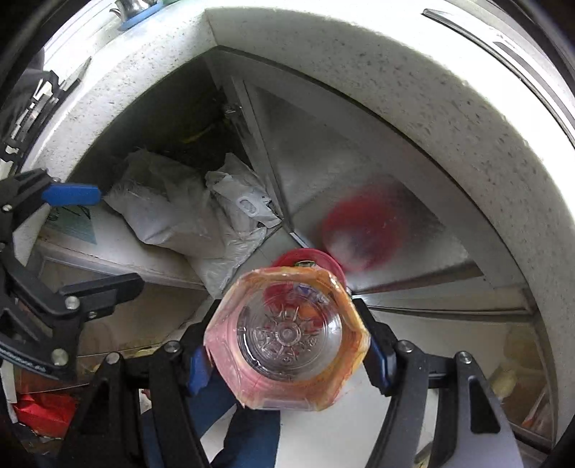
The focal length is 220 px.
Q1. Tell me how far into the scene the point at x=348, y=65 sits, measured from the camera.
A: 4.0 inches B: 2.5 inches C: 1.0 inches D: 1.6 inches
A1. B

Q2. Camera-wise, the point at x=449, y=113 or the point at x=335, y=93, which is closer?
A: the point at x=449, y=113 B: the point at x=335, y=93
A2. A

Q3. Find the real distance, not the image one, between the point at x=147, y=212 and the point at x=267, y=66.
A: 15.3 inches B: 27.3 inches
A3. A

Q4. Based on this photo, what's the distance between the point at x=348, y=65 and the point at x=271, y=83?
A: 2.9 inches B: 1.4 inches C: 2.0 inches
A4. A

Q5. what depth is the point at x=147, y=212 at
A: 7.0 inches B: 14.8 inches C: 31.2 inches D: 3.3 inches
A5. B

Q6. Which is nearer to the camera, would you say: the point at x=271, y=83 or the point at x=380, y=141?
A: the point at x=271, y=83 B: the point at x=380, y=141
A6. B

